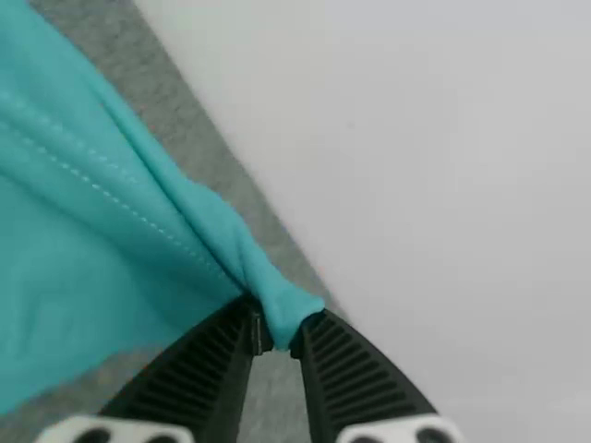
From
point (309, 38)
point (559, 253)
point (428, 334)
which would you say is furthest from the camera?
point (428, 334)

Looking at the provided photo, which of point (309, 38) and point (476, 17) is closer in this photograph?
point (476, 17)

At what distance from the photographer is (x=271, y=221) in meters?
0.476

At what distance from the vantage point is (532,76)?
1.021 feet

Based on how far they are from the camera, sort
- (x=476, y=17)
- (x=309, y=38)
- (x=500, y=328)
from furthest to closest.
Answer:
(x=500, y=328) → (x=309, y=38) → (x=476, y=17)

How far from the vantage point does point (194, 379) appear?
0.297 feet

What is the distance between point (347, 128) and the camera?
1.291 ft

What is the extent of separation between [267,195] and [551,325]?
34.1 centimetres

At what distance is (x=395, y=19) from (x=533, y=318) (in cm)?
34.2

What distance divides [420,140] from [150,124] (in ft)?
0.788

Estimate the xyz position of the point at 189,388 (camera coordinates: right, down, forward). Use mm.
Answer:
(-24, 35, 88)

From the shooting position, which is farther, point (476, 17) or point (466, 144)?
point (466, 144)

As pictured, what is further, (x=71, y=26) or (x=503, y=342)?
(x=503, y=342)

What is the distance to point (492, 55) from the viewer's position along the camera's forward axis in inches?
12.29

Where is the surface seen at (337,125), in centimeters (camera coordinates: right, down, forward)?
(3.1, -9.2, 39.5)

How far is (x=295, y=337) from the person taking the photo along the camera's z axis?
0.117 metres

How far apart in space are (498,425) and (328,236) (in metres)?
0.363

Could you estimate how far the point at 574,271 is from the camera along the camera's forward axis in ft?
1.313

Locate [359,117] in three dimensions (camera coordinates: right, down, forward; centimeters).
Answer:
(5.1, -9.6, 38.2)

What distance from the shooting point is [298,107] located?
39.9 centimetres

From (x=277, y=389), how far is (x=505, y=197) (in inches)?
11.50

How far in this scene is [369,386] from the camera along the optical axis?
0.089 meters
